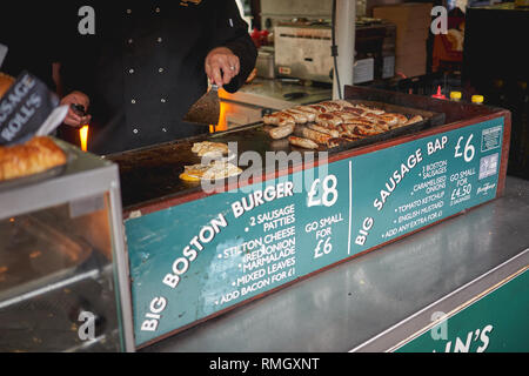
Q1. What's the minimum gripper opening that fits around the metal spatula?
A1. It measures about 0.09 m.

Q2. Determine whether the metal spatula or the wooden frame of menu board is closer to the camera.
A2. I'd say the wooden frame of menu board.

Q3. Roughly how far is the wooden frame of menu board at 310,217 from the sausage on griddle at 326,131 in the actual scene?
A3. approx 0.36 m

